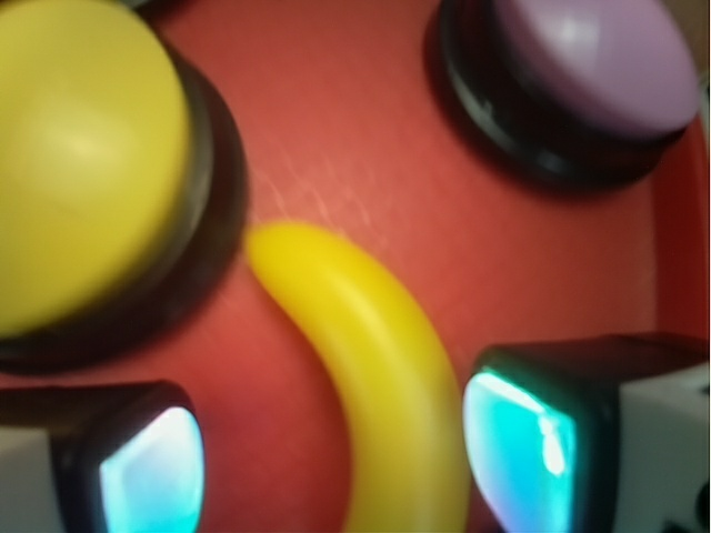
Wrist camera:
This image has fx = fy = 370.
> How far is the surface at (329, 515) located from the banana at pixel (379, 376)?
4.5 centimeters
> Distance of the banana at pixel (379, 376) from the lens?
7.9 centimeters
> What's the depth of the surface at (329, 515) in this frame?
9.3 centimeters
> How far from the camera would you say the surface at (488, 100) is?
9.9 centimeters
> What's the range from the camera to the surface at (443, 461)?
7.9 centimeters
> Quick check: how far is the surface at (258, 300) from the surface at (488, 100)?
8.3 centimeters
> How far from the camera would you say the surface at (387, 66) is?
11.2 centimeters
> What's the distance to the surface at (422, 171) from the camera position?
10.8 centimeters
